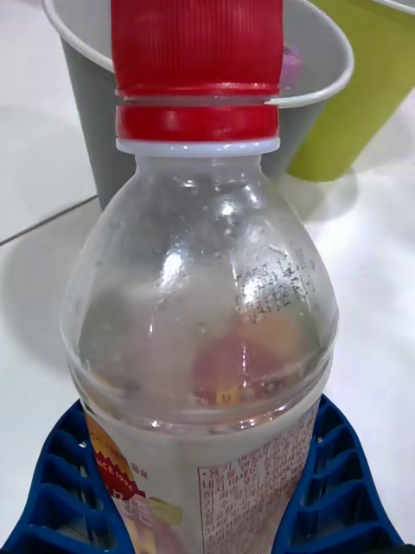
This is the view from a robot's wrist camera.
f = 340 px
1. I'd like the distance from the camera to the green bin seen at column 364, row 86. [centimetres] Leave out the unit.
38.2
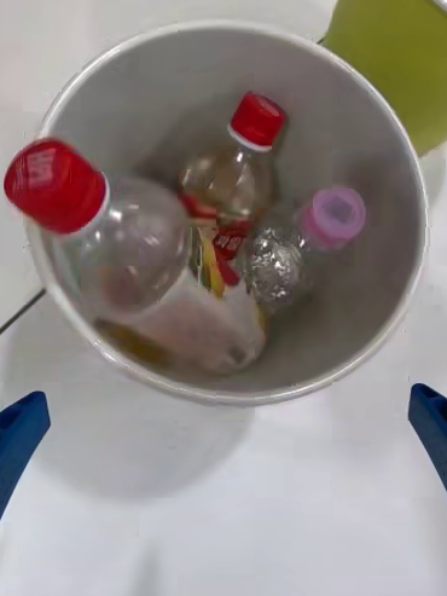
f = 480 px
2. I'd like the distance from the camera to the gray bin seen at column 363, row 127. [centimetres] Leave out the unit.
27.7
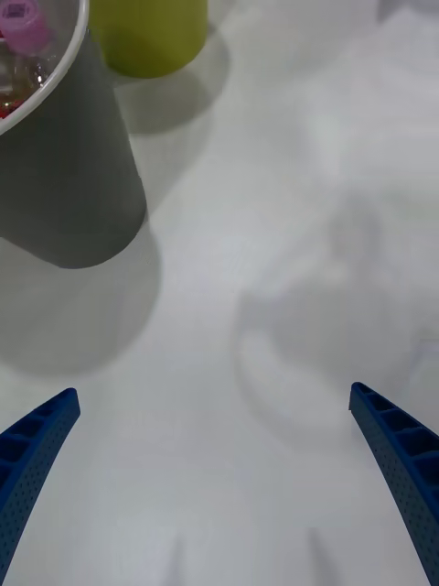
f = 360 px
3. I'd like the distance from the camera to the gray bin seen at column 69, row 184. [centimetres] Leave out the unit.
27.9
